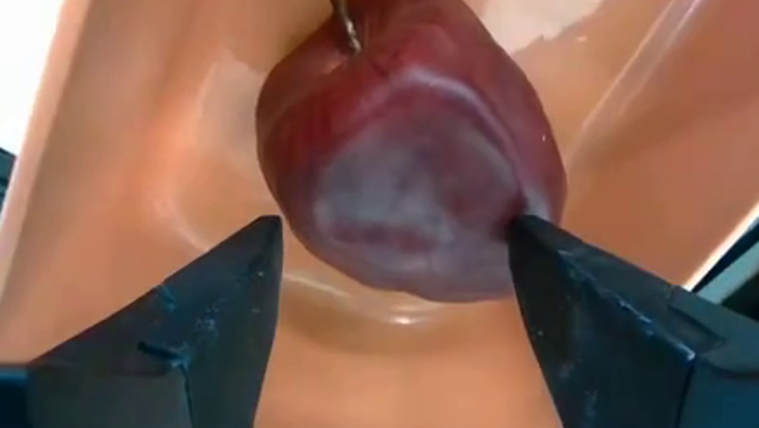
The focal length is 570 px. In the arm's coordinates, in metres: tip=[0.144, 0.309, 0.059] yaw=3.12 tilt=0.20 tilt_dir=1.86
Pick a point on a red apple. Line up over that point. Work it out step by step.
Red apple: pixel (409, 138)
Where the gripper would land: (406, 231)
Error right in the image ≈ 0.000 m
Error up in the image ≈ 0.018 m
Image right, in the arm's axes = (cos(yaw), sin(yaw)) = (cos(3.12), sin(3.12)) = (-1.000, 0.022)
Image up, in the arm's axes = (-sin(yaw), cos(yaw)) = (-0.022, -1.000)
Move = error right × image right + error up × image up = 0.000 × (-1.000, 0.022) + 0.018 × (-0.022, -1.000) = (0.000, -0.018) m
New position = tip + move = (0.144, 0.309) + (0.000, -0.018) = (0.144, 0.291) m
Length of the move = √(0.000² + (-0.018)²) = 0.018 m
Lined up before moving (within 0.02 m)? 0.018 < 0.02, so yes
